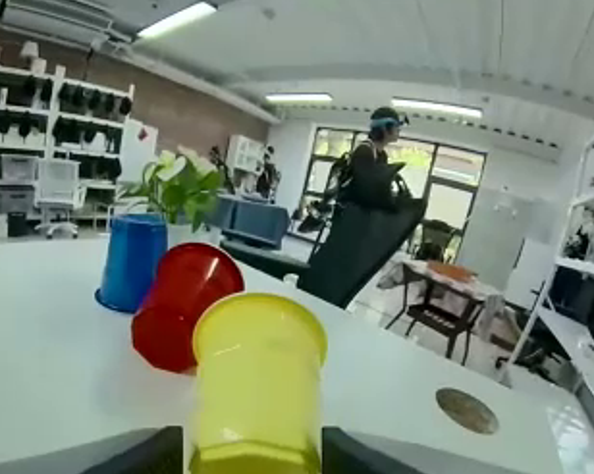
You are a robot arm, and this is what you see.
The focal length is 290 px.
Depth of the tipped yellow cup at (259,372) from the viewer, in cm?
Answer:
about 10.3 cm
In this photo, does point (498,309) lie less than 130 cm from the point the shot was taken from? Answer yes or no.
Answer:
no
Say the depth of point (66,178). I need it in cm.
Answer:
about 265.8 cm
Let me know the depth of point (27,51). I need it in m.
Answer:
about 2.289 m
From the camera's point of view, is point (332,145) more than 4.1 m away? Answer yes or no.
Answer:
yes
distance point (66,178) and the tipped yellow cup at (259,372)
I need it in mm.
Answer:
about 3655 mm
